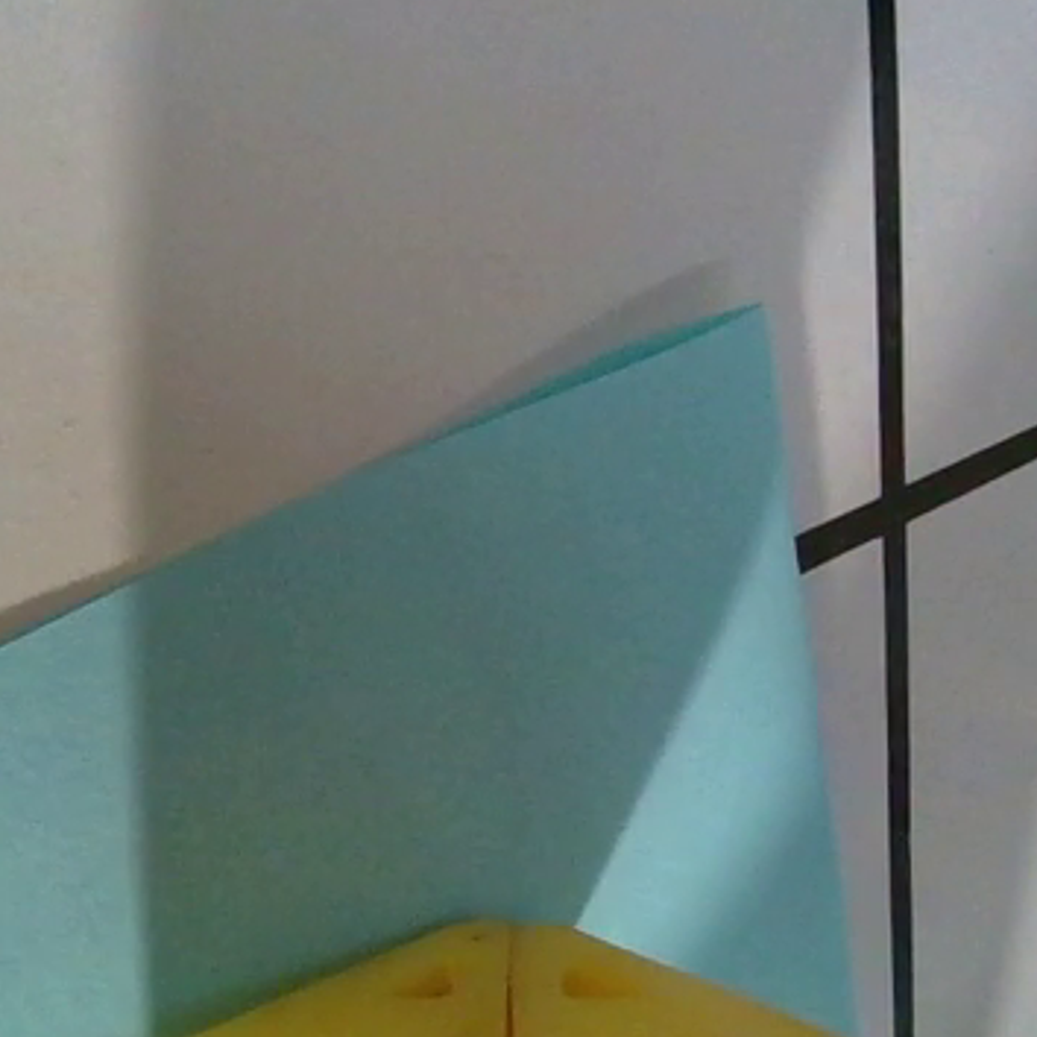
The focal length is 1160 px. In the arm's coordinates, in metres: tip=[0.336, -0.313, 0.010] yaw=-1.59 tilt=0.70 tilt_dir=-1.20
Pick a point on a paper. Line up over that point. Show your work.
Paper: pixel (402, 698)
Where the gripper would land: (496, 976)
Gap right in the image ≈ -0.008 m
Gap up in the image ≈ 0.026 m
Image right, in the arm's axes = (cos(yaw), sin(yaw)) = (cos(-1.59), sin(-1.59)) = (-0.019, -1.000)
Image up, in the arm's axes = (-sin(yaw), cos(yaw)) = (1.000, -0.019)
Move = gap right * image right + gap up * image up = -0.008 * (-0.019, -1.000) + 0.026 * (1.000, -0.019) = (0.026, 0.008) m
New position = tip + move = (0.336, -0.313) + (0.026, 0.008) = (0.362, -0.305) m
Length of the move = sqrt(0.026^2 + 0.008^2) = 0.027 m
Already lined up (within 0.02 m)? 0.027 >= 0.02, so no
